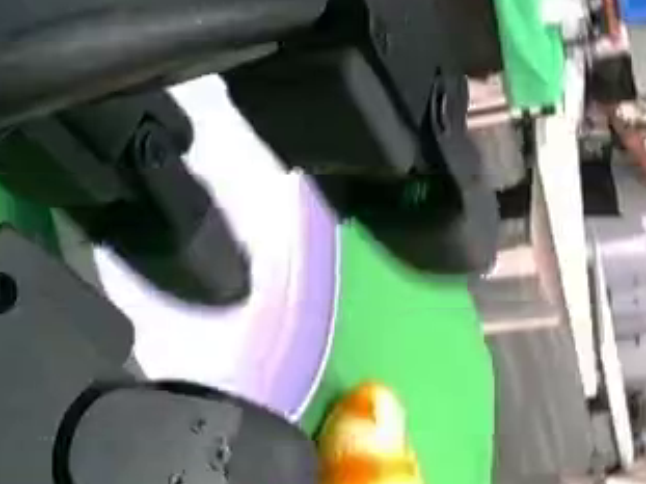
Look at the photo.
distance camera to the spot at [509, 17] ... 1065 mm
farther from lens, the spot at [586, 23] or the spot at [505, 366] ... The spot at [505, 366]
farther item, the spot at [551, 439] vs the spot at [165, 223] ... The spot at [551, 439]
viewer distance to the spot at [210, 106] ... 340 mm
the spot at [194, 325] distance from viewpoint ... 305 mm
